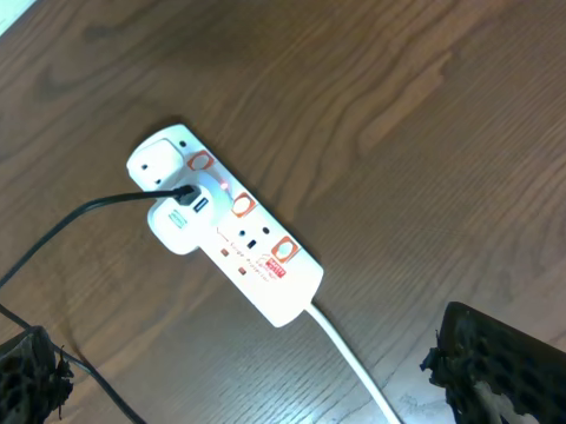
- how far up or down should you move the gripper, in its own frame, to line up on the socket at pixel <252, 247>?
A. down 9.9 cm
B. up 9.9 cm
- A
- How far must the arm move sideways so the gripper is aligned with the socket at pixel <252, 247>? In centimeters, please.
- right 1.6 cm
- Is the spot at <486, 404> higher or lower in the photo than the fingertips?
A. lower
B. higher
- A
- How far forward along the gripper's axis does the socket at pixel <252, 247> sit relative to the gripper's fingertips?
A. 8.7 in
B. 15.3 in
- A
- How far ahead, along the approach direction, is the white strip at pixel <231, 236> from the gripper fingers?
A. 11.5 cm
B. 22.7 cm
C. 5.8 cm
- B
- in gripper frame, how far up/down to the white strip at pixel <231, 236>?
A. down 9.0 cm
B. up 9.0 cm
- A
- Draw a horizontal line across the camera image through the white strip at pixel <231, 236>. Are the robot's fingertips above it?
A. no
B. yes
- A
